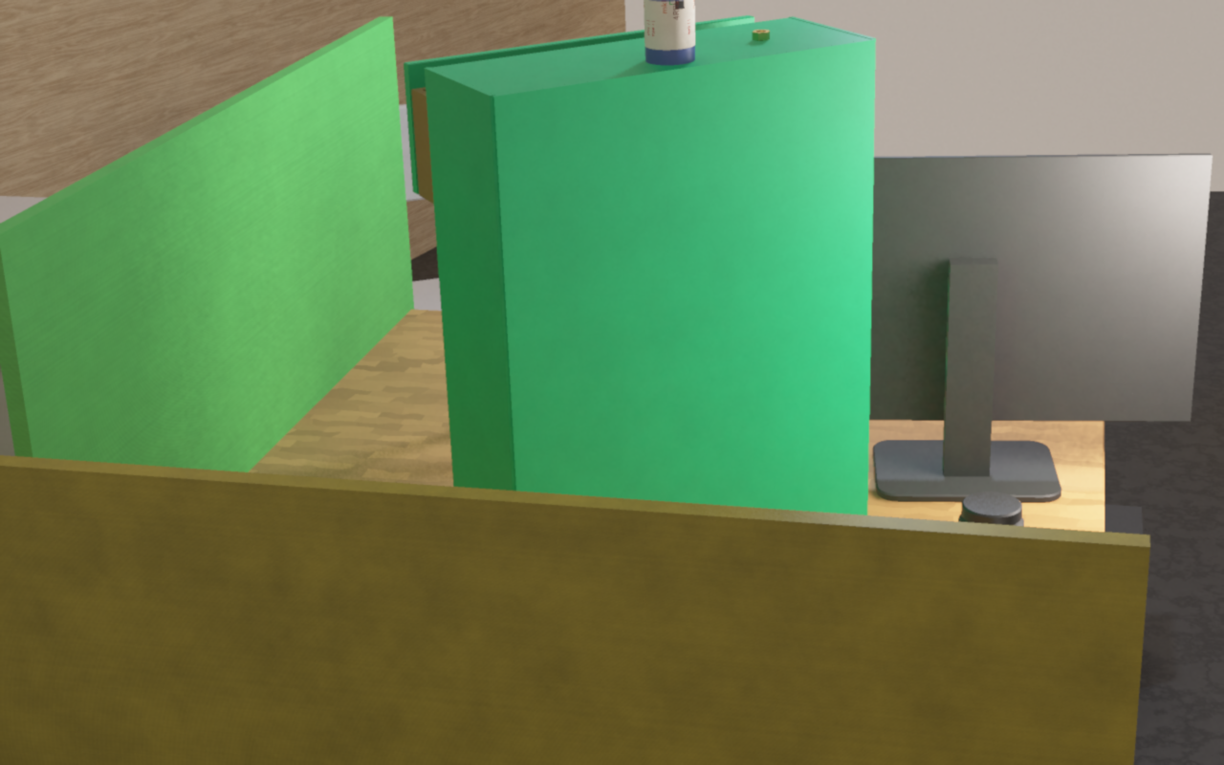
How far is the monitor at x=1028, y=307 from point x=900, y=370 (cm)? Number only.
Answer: 17
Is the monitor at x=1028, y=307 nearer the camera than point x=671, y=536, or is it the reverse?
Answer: point x=671, y=536
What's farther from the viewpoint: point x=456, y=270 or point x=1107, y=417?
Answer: point x=1107, y=417
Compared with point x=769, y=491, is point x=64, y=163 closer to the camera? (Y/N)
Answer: N
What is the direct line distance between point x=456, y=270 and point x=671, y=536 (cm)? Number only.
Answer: 54
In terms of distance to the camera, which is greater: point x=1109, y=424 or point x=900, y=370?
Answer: point x=1109, y=424
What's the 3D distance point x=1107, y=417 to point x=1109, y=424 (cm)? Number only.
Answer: 222
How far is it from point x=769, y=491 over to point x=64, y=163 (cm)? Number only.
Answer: 285
